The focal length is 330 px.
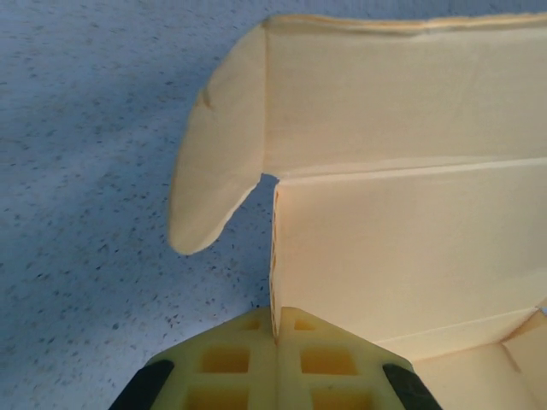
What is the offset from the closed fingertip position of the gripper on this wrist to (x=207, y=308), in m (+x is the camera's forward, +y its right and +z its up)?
(0.092, -0.038, -0.024)

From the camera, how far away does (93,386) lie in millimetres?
167

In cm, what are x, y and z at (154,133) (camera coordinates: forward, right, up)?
(21.6, -7.8, 4.6)

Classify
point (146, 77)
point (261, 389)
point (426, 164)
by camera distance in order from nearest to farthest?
point (261, 389), point (426, 164), point (146, 77)

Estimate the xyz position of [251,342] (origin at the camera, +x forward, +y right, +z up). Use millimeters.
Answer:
(71, -5, -30)

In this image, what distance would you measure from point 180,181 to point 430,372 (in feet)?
0.60

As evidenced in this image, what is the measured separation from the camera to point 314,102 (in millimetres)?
69

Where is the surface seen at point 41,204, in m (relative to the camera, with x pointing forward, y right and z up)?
(0.193, -0.136, 0.000)

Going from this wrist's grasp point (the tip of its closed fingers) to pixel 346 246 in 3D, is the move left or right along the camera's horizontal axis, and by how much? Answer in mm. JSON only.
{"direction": "right", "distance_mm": 22}

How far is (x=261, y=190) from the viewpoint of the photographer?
0.21 m

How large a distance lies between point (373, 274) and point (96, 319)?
5.83 inches

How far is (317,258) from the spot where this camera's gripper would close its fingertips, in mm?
24

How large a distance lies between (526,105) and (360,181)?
0.04 m

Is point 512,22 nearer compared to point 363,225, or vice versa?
point 512,22

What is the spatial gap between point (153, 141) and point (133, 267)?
0.08 meters

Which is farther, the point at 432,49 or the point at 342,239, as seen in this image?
the point at 342,239

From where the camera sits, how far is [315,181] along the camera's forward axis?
8.4 centimetres

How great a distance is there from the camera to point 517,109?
0.08m

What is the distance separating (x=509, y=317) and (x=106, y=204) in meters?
0.23

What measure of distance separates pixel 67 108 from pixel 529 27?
0.24 meters

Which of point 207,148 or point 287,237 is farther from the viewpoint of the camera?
point 287,237

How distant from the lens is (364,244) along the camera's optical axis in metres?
0.10

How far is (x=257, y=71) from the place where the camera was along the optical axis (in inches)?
2.44

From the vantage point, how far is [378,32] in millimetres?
61

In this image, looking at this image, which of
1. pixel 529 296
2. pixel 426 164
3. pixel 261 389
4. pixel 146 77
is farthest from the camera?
pixel 146 77

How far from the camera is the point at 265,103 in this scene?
6.7 cm

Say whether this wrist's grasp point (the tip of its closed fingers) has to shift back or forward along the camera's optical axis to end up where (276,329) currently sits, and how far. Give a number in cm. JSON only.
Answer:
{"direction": "back", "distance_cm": 1.7}
